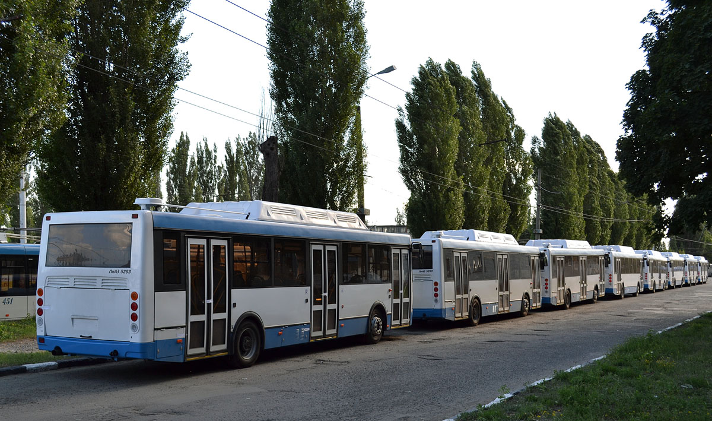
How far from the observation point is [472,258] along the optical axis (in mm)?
23516

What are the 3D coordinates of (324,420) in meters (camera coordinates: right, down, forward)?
(-0.39, 2.60, 8.27)

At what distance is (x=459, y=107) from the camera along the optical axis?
46.3 m

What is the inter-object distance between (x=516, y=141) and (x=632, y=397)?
45742 millimetres

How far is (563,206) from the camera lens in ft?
206

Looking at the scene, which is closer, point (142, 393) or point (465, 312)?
point (142, 393)

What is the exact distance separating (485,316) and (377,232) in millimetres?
11074

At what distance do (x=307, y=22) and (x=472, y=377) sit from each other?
783 inches

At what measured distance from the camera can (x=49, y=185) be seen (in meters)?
20.6

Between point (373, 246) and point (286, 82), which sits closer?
point (373, 246)

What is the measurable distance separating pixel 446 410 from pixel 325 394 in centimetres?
204

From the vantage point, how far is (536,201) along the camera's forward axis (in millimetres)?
48969

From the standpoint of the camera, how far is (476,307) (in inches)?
934

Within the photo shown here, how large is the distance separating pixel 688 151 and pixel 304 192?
47.6 feet

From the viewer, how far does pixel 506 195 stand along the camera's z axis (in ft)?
169

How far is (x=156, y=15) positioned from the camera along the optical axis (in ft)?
70.8

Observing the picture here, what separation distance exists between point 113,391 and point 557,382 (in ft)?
22.3

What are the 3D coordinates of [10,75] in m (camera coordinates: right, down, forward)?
(-8.14, -3.18, 15.69)

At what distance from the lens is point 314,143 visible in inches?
1094

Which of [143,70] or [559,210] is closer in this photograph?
[143,70]

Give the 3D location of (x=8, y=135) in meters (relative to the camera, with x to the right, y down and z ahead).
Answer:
(-8.17, -1.77, 15.64)

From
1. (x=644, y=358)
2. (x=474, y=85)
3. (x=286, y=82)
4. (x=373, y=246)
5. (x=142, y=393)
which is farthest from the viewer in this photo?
(x=474, y=85)

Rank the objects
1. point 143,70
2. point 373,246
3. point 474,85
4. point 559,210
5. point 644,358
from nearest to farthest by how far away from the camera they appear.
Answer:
point 644,358 → point 373,246 → point 143,70 → point 474,85 → point 559,210
